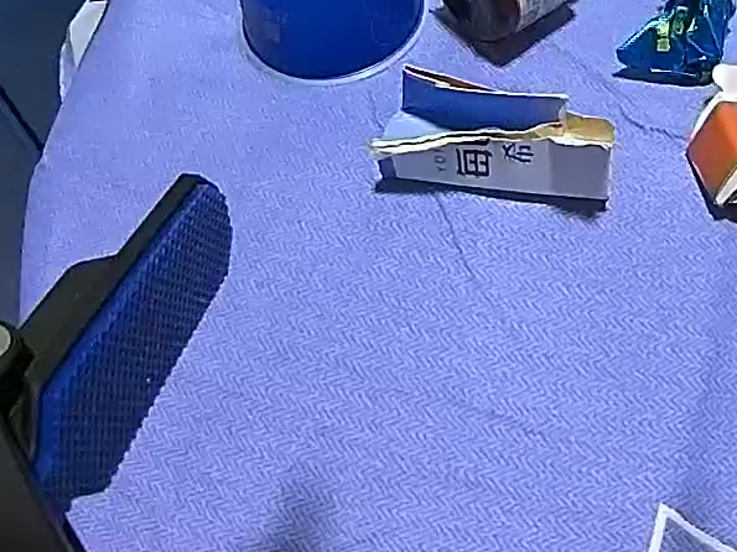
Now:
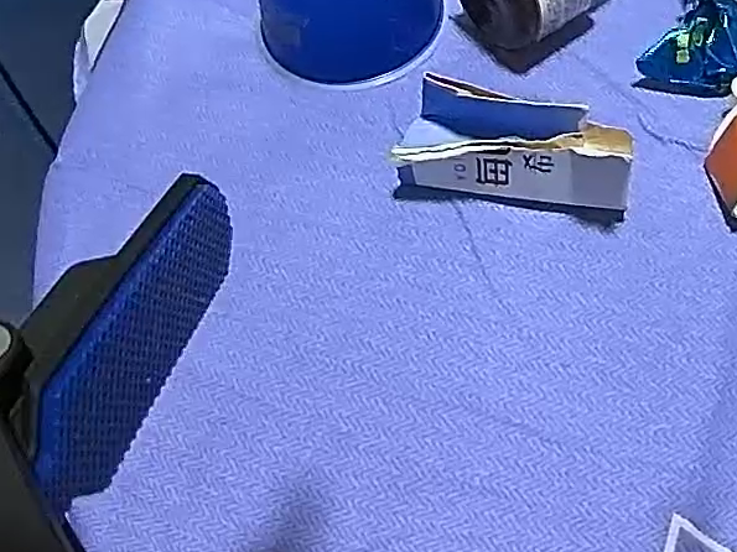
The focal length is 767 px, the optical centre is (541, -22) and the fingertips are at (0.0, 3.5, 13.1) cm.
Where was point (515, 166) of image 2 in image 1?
[495, 157]
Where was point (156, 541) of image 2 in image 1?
[143, 538]
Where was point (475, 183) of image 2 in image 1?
[455, 175]
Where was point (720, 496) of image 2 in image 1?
[707, 486]
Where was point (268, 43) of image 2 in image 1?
[249, 40]
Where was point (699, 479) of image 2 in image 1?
[685, 469]
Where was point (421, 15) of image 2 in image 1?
[401, 9]
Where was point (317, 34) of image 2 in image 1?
[297, 29]
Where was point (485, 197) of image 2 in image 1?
[466, 189]
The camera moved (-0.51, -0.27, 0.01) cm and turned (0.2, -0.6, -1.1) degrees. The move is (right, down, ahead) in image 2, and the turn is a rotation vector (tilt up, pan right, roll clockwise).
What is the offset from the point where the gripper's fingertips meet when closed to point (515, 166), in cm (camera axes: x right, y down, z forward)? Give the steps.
In image 1: (495, 157)
Lens distortion: small
With the camera's turn undone = (495, 157) rotated by (-0.2, 0.6, 1.1) degrees = (500, 159)
Shift in x = 500 - 515 = -15 px
Pixels from centre = 500 - 541 = -41 px
Depth = (focal length × move right - pixels from centre × move ahead) / shift = (767 × (-0.51) - (-41) × 0.01) / (-15) = (-391.17 - (-0.41)) / (-15) = -390.76 / (-15) = 26.1 cm
Right of the camera ≈ -0.9 cm
Down from the camera ≈ 6.6 cm
From the fingertips = (right, down, depth) - fingertips = (-0.9, 6.6, 26.1) - (0.0, 3.5, 13.1) = (-0.9, 3.1, 13.0) cm
Would closing now pinch that exact spot? no
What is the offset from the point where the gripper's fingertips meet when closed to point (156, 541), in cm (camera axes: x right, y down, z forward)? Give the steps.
In image 1: (143, 538)
Lens distortion: too large to triangulate
Estimated depth ≈ 16.0 cm
Right of the camera ≈ -11.5 cm
Down from the camera ≈ 16.8 cm
From the fingertips = (right, down, depth) - fingertips = (-11.5, 16.8, 16.0) - (0.0, 3.5, 13.1) = (-11.5, 13.3, 2.9) cm
Would closing now pinch that exact spot? no
